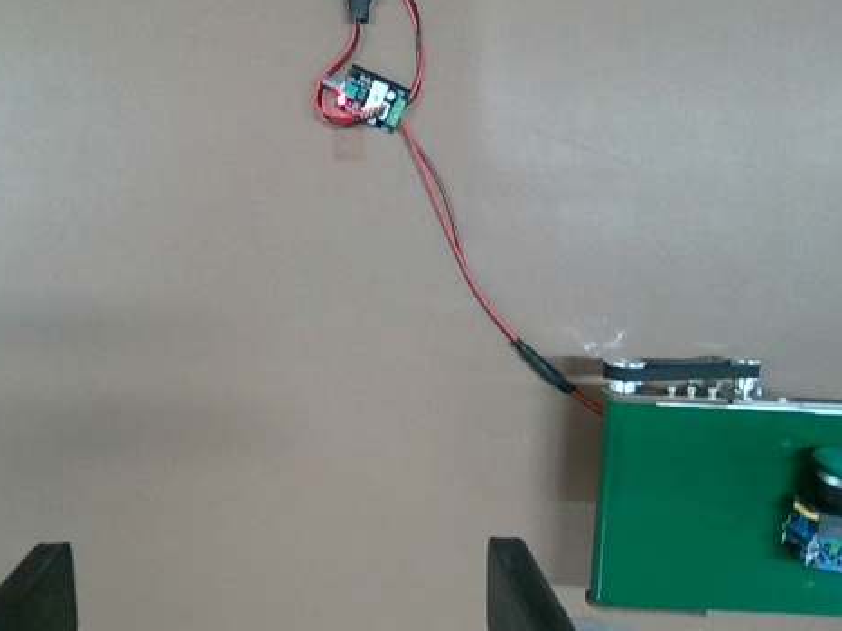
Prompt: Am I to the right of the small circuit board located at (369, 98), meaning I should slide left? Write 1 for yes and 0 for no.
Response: 0

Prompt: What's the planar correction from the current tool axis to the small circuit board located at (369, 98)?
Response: right 4.0cm; up 17.5cm

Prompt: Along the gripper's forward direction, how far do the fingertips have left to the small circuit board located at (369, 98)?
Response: roughly 37.8cm

